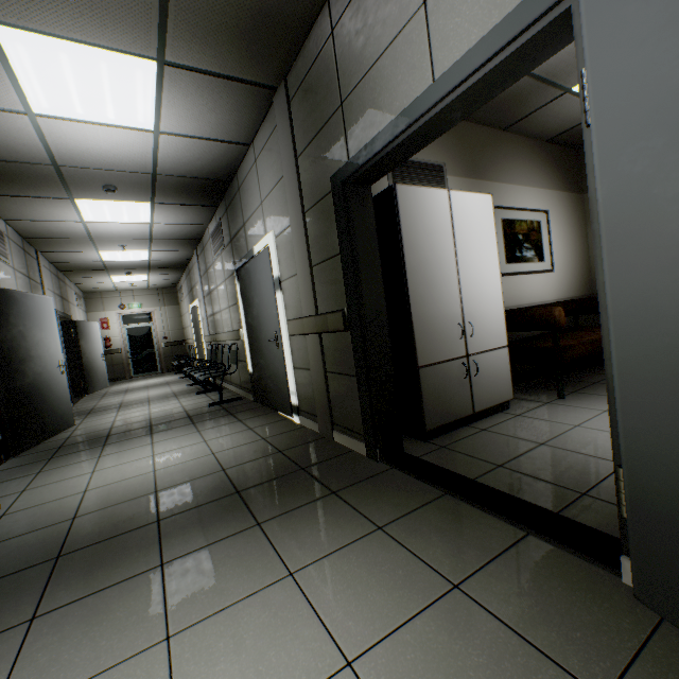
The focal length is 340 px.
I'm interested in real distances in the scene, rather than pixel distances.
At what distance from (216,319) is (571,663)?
23.9 feet

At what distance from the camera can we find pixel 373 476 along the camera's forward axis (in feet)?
7.71

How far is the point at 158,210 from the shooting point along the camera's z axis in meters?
5.58

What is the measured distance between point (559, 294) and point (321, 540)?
16.5ft

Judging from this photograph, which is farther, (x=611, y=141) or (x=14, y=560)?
(x=14, y=560)

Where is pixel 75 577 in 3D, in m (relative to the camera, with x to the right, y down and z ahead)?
(-1.32, 1.19, 1.70)

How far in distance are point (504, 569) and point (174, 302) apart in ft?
47.0

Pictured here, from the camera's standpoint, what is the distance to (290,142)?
307cm

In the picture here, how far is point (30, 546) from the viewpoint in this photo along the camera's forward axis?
80.4 inches

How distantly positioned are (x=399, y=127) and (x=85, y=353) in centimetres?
1052

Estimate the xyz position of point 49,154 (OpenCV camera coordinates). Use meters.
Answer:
(-3.14, -2.01, 3.68)

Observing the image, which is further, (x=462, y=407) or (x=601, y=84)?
(x=462, y=407)

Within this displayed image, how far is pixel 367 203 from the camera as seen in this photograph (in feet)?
8.24

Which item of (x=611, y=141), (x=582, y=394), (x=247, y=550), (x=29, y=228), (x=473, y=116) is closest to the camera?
(x=611, y=141)

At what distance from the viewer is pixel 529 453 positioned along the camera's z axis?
7.84ft

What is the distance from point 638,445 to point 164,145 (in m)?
4.68

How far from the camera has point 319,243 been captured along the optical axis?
2.93 meters

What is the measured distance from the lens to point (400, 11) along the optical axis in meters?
1.81

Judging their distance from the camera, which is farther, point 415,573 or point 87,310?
point 87,310

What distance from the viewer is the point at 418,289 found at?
9.15ft

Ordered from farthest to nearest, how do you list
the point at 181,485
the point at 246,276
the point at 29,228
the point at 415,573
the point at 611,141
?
the point at 29,228, the point at 246,276, the point at 181,485, the point at 415,573, the point at 611,141

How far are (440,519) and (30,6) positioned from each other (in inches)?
154

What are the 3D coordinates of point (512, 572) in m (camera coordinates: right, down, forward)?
(0.70, 0.94, 1.37)
